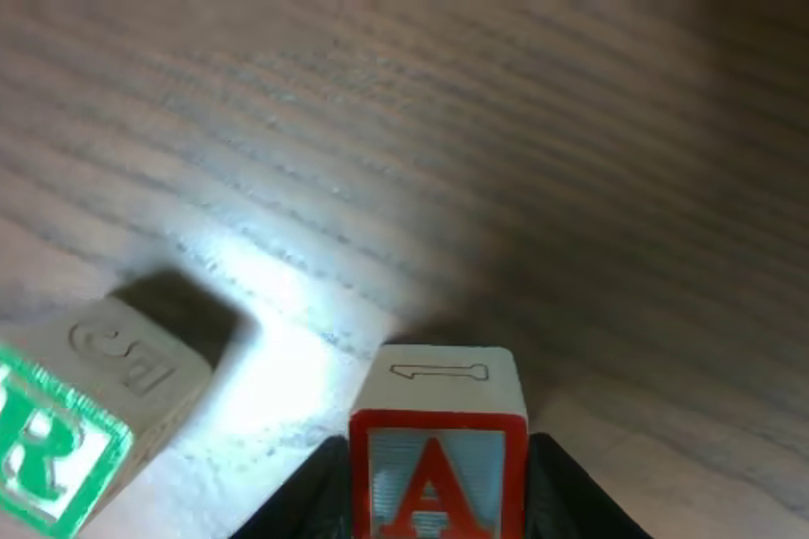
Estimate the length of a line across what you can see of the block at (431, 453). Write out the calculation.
Physical size ≈ 2.9 cm
Edge pixels: (352, 451), (526, 457)
Apparent size = √((526 − 352)² + (457 − 451)²) = 174 px
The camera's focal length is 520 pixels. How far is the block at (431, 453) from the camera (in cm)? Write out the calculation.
Distance from the camera = focal length × physical size / apparent size = 520 × 2.9 / 174 = 8.7 cm
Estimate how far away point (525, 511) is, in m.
0.075
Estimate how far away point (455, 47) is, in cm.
9.9
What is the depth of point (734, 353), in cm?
11.0
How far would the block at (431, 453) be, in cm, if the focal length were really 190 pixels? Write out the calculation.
Distance from the camera = focal length × physical size / apparent size = 190 × 2.9 / 174 = 3.2 cm
